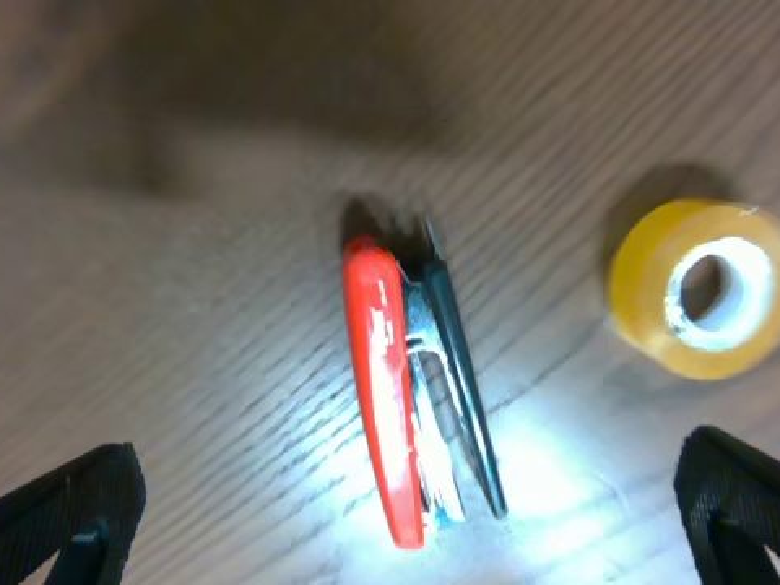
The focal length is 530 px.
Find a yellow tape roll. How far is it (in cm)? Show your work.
Position in the image: (710, 346)
Edges: (657, 359), (756, 210)
Size in the image = √((756 − 657)² + (359 − 210)²) = 179 px
True size ≈ 5.3 cm
Distance from the camera = focal length × true size ÷ size in the image = 530 × 5.3 ÷ 179 = 15.7 cm
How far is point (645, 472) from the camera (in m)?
0.198
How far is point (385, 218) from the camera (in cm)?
16.5
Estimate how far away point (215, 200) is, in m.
0.159
